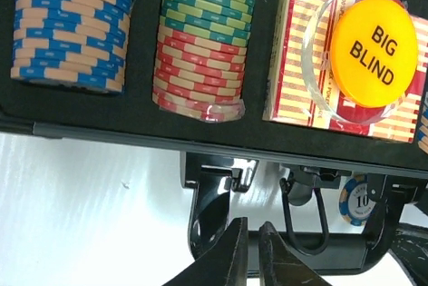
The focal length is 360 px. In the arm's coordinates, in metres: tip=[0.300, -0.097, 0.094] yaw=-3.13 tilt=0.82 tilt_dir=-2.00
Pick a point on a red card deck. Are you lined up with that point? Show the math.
Red card deck: at (292, 80)
Where the gripper would land, going straight down: (200, 198)
Offset right in the picture: about 0.020 m
Offset up in the picture: about 0.062 m
Picture right, in the arm's axes = (cos(yaw), sin(yaw)) = (cos(-3.13), sin(-3.13)) = (-1.000, -0.012)
Picture up, in the arm's axes = (-sin(yaw), cos(yaw)) = (0.012, -1.000)
Move = offset right * picture right + offset up * picture up = 0.020 * (-1.000, -0.012) + 0.062 * (0.012, -1.000) = (-0.019, -0.062) m
New position = tip + move = (0.300, -0.097) + (-0.019, -0.062) = (0.281, -0.159) m
Length of the move = sqrt((-0.019)^2 + (-0.062)^2) = 0.065 m
Lined up (within 0.02 m)? 0.065 >= 0.02, so no
